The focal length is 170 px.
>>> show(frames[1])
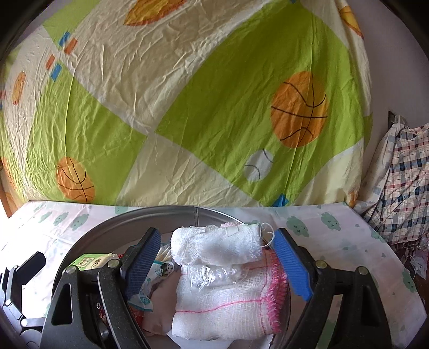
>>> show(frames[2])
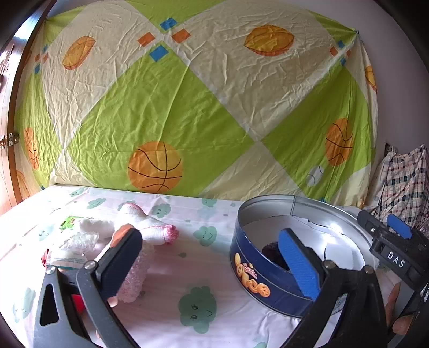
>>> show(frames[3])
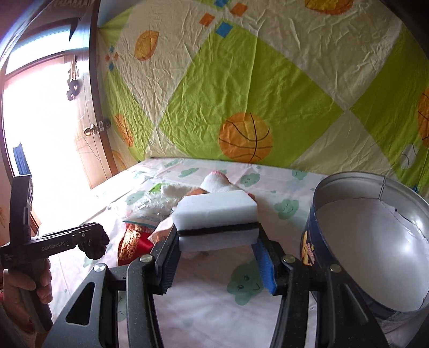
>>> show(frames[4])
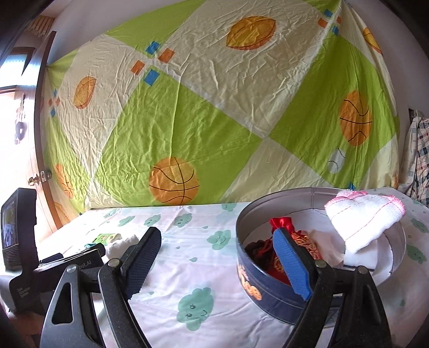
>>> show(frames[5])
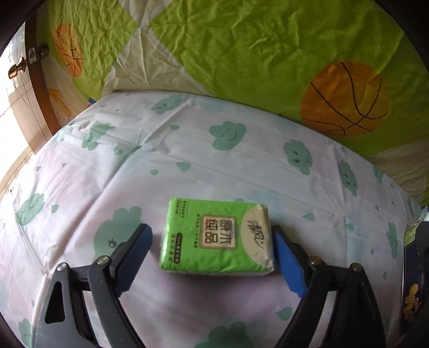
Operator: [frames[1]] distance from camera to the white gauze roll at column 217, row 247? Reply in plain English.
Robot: Looks like 4.9 inches.
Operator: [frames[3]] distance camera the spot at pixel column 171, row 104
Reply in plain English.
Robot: Estimated at 17.8 inches.
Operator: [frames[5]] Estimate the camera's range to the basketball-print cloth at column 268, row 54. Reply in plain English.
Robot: Roughly 5.7 inches.
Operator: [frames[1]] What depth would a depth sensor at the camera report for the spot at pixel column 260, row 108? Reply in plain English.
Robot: 11.1 inches or so.
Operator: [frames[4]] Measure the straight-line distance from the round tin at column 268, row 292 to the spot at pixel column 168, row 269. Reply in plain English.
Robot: I get 6.8 inches.
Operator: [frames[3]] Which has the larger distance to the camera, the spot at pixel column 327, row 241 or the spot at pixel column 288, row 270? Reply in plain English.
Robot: It would be the spot at pixel column 327, row 241.
